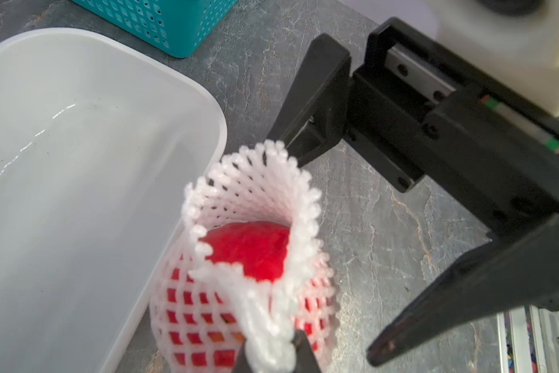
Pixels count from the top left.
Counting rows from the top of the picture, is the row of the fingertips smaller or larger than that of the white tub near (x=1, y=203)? Larger.
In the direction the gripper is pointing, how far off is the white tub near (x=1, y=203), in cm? Around 11.3 cm.
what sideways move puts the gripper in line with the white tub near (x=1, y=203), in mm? 196 mm to the left.
